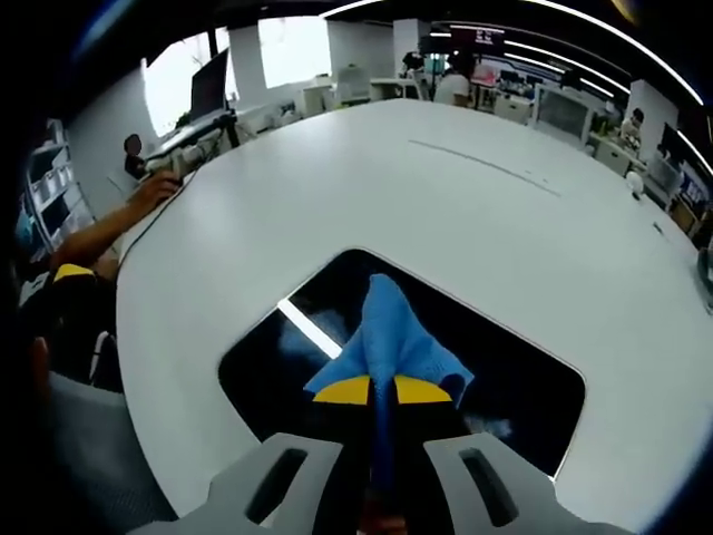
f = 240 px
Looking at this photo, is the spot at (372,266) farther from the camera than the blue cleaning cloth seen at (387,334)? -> Yes
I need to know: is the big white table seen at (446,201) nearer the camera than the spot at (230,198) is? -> Yes
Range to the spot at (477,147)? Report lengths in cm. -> It's roughly 38.7 centimeters from the lens.
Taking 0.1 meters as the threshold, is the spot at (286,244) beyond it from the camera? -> Yes
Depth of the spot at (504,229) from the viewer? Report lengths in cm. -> Looks like 21.8 centimeters.
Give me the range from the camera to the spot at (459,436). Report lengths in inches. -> I'd estimate 2.4 inches.
